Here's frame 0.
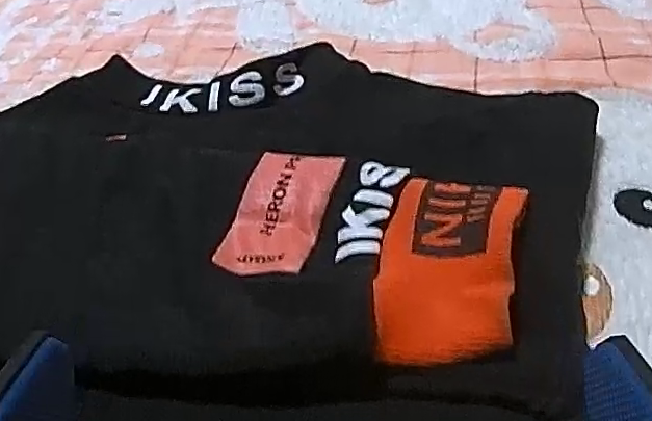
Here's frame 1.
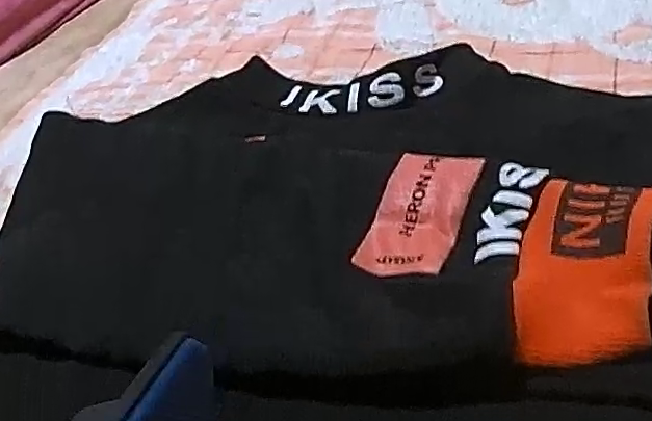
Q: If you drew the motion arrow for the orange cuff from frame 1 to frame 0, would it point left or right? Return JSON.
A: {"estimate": "left"}
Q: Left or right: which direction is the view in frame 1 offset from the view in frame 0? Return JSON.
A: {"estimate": "left"}
